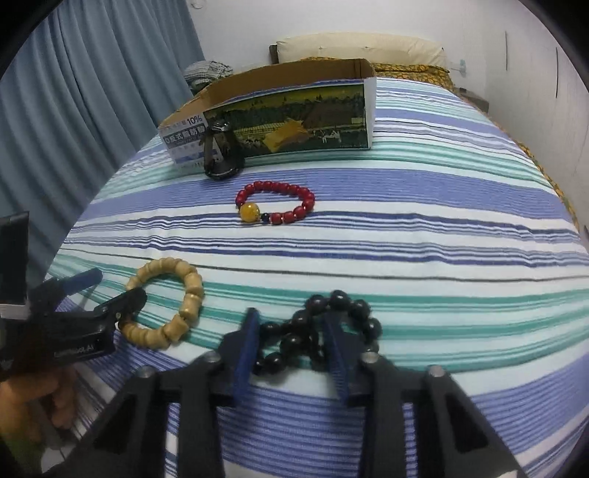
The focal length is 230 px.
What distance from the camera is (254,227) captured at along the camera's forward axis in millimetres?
188

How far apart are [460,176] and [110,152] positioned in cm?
168.4

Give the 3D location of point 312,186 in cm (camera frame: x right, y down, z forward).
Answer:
(2.2, -6.3, 20.6)

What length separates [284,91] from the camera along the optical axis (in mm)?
189

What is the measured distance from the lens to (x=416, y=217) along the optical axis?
158 mm

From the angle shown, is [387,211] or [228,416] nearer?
[228,416]

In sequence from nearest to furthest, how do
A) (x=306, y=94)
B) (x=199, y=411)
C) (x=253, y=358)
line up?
(x=199, y=411) → (x=253, y=358) → (x=306, y=94)

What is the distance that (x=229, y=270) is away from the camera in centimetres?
16.7

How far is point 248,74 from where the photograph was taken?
1.045 feet

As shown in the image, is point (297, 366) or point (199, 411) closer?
point (199, 411)

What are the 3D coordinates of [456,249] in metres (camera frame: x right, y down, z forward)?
(0.123, -0.003, 0.133)

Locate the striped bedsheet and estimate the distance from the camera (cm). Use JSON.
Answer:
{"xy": [442, 239], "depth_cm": 14.1}

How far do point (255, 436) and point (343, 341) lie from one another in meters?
0.073

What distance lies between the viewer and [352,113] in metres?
0.199

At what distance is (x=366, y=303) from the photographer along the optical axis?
0.117m

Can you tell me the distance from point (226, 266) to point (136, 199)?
24.8 cm

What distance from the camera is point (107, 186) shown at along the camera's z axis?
39.3 centimetres

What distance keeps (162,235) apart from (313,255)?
0.161m
